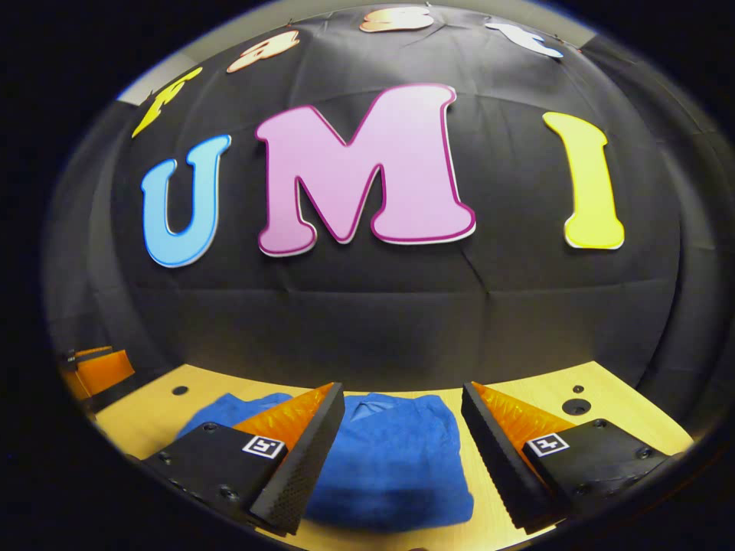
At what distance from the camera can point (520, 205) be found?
0.29 meters

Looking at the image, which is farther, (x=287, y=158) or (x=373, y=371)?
(x=373, y=371)

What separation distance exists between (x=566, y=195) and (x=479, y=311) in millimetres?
265

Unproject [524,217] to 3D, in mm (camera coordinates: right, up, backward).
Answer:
(226, 100, -297)

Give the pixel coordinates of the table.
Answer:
(624, 404)

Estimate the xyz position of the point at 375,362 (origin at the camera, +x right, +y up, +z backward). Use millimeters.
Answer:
(11, -174, -409)

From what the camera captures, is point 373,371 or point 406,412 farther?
point 373,371

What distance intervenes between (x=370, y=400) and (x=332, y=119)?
0.53 m

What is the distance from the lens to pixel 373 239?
0.34 m

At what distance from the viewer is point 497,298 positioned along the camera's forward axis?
33.9 centimetres

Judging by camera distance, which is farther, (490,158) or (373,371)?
(373,371)

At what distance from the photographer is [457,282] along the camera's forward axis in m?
0.34

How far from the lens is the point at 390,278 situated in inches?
14.07

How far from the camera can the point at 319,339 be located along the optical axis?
0.41 metres

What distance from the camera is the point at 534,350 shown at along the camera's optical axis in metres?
0.35

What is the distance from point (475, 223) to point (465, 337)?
20.8 cm

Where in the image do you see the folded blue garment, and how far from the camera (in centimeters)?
[391, 459], 23.8 centimeters

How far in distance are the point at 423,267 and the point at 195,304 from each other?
0.49 metres

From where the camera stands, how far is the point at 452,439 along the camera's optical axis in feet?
0.84
